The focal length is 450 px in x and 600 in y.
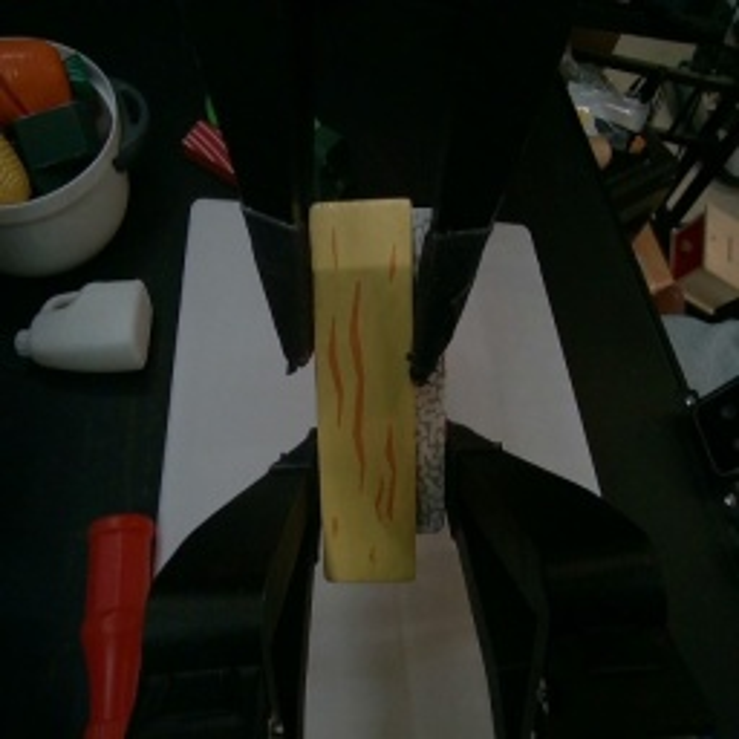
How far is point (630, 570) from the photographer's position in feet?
0.24

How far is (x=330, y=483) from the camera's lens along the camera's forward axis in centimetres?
11.5

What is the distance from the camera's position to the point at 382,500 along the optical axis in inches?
4.57

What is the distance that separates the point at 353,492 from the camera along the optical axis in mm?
116

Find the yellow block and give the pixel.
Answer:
(362, 388)

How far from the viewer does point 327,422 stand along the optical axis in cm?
11.4

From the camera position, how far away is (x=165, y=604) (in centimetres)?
7.1

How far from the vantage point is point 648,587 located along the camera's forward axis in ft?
0.24

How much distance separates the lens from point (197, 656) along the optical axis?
7.0cm
